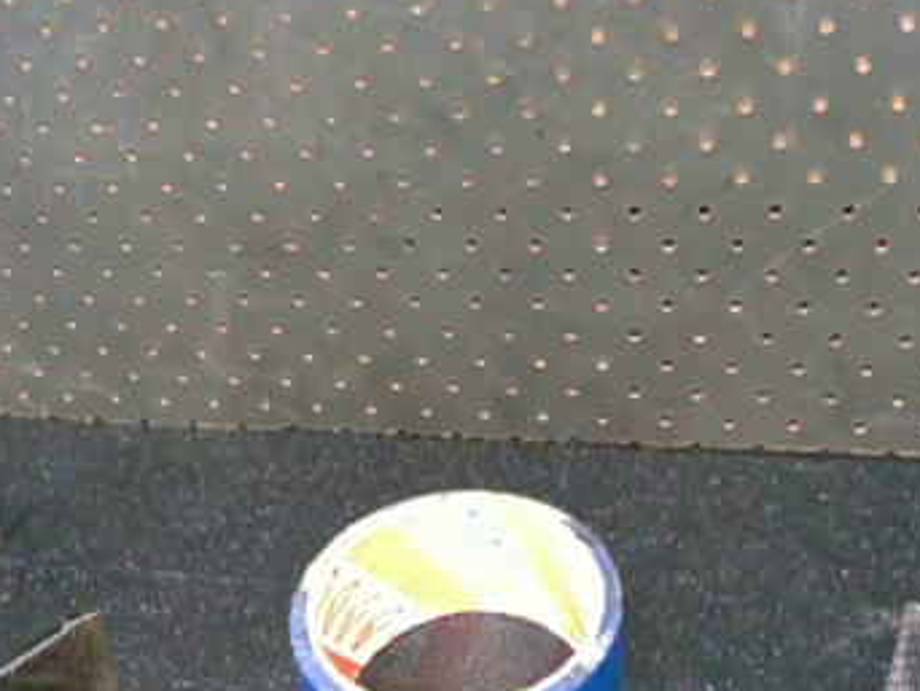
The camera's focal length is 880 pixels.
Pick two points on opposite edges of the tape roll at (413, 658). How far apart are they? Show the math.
Actual size: about 8.5 cm
Edges: (297, 658), (622, 658)
Size in the image = 622 - 297 = 325 px
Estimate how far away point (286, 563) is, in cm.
33.3
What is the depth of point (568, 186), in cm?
33.4
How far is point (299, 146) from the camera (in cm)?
34.8
